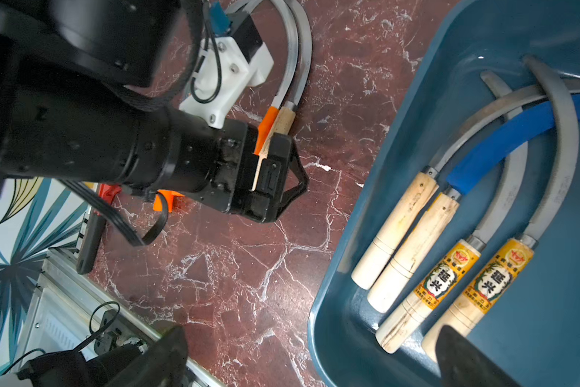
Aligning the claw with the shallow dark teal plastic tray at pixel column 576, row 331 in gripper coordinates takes 231 mm to the right and 108 mm down.
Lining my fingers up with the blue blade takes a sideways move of 206 mm to the right.
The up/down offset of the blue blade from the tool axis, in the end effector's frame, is 42 mm up.
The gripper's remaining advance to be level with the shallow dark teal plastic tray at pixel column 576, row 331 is 85 mm.
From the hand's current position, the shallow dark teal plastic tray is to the right.
